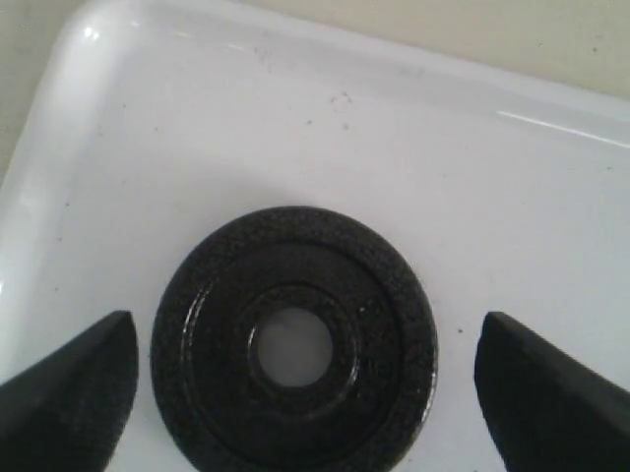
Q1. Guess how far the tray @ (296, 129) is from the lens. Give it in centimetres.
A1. 17.9 centimetres

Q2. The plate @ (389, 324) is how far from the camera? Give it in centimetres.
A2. 14.8 centimetres

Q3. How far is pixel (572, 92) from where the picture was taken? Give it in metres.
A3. 0.178 metres

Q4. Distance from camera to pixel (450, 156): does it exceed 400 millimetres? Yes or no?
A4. No

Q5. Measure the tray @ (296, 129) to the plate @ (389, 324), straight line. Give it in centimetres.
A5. 7.8 centimetres

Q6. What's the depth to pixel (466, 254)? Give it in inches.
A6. 6.7 inches

